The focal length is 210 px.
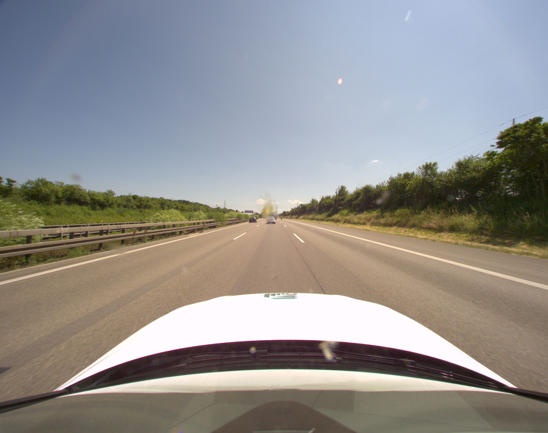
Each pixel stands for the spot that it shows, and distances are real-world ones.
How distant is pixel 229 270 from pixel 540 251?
11560mm

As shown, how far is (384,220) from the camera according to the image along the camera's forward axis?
24144 millimetres

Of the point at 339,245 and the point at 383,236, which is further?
the point at 383,236

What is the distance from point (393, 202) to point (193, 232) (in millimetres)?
25310

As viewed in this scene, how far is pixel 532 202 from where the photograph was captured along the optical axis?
1176cm

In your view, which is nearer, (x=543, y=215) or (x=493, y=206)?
(x=543, y=215)

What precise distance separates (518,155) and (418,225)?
754cm

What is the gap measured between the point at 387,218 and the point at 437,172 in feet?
21.3

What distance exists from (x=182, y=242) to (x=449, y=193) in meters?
24.2

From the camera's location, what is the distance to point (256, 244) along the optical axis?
36.4 ft

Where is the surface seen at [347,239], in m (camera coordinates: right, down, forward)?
(4.35, 1.51, 12.89)

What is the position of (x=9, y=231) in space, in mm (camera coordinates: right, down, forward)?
(-7854, 476, 5998)

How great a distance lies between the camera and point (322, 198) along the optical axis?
67.2 m

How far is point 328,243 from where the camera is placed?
11035 mm

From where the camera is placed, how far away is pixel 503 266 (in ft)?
19.4

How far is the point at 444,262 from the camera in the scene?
6.61 metres

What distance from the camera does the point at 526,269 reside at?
220 inches

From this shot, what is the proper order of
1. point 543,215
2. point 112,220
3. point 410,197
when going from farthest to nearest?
1. point 112,220
2. point 410,197
3. point 543,215

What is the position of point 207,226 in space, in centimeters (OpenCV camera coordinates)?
(-780, 127, 2290)

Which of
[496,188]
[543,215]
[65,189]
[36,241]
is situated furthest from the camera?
[65,189]

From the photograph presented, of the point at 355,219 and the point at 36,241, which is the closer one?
the point at 36,241

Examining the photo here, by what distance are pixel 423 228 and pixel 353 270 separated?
50.7ft

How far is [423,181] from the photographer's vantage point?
74.0 ft
